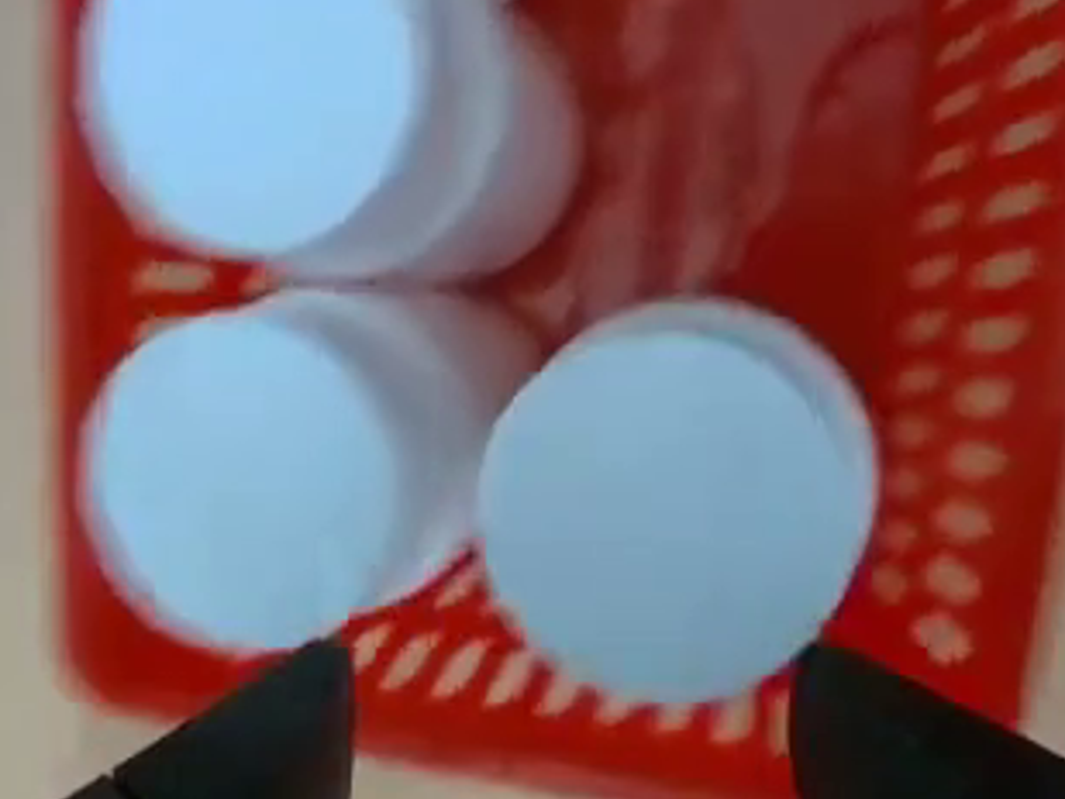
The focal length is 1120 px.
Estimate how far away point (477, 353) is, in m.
0.138
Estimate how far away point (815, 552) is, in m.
0.101
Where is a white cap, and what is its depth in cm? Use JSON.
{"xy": [680, 459], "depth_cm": 10.2}
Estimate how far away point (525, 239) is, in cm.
16.0
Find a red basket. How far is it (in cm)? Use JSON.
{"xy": [849, 43], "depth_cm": 15.5}
